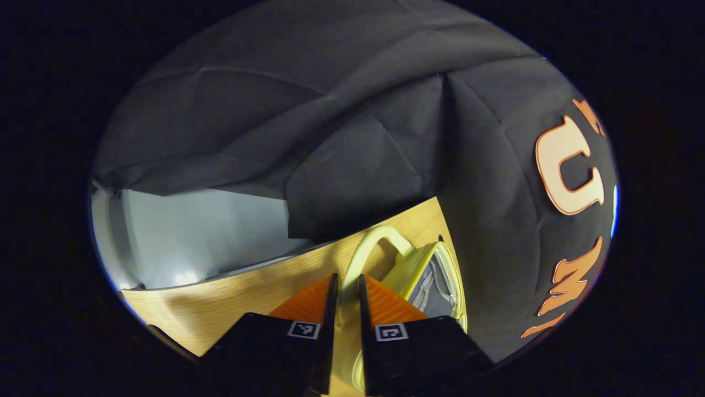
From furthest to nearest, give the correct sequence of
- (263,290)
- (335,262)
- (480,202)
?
1. (480,202)
2. (335,262)
3. (263,290)

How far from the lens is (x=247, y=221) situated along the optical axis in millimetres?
740

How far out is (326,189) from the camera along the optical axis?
715mm

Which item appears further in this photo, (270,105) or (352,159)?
(352,159)

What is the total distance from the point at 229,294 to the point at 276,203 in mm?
847

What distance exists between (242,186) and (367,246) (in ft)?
2.483

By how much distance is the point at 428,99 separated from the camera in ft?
1.496

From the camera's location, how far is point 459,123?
460 millimetres

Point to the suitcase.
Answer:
(434, 276)

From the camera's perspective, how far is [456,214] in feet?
1.868

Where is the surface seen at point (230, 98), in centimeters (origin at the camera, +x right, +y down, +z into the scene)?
(-30.0, -28.8, 28.1)

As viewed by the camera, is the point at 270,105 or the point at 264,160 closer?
the point at 270,105

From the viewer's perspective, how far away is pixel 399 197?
0.687m

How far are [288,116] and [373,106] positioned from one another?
27.4 cm

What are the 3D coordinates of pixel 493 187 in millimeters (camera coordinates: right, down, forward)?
(459, -52, 440)

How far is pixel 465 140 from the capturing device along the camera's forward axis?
18.46 inches

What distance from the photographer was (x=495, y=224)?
0.451 metres
